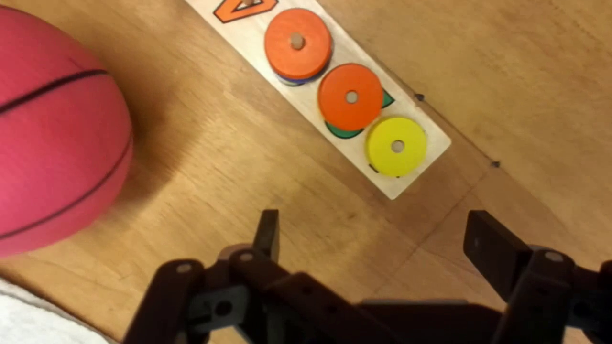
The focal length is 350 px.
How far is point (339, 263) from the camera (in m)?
0.248
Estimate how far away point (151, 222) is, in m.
0.244
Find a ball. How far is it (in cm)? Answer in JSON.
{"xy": [62, 138], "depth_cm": 15.1}
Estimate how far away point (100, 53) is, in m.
0.224
